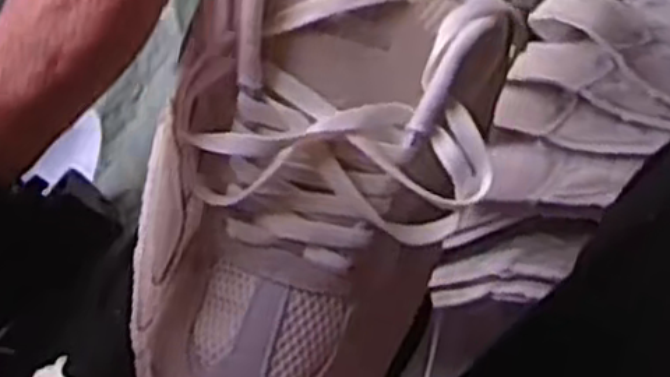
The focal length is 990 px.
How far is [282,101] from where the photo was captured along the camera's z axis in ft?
1.22

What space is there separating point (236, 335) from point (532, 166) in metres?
0.40

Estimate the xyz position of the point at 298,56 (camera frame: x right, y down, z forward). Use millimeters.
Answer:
(-14, -50, 375)

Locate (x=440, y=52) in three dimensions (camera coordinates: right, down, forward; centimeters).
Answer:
(3.9, -5.1, 37.0)

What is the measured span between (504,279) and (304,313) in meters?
0.37

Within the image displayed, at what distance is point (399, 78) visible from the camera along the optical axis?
1.224 ft

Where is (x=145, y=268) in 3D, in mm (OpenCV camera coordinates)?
(-83, 35, 432)

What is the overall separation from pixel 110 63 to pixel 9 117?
1.63 inches

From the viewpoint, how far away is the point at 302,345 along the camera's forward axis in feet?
1.29

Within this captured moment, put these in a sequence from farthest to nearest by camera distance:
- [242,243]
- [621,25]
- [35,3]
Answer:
1. [621,25]
2. [242,243]
3. [35,3]

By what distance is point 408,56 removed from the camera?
1.227 feet

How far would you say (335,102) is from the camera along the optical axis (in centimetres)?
37.4

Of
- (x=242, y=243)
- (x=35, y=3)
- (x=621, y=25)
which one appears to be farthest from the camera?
(x=621, y=25)

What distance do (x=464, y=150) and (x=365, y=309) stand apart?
0.09 m

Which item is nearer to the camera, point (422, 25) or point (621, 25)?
point (422, 25)

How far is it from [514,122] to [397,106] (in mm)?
380

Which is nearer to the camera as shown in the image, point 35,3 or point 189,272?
point 35,3

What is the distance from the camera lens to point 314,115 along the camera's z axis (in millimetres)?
371

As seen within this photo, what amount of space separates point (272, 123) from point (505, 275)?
0.40 m

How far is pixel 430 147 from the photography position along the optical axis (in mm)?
373

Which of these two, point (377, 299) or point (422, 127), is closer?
point (422, 127)

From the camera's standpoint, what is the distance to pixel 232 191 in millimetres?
383

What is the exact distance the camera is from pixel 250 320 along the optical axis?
387 millimetres
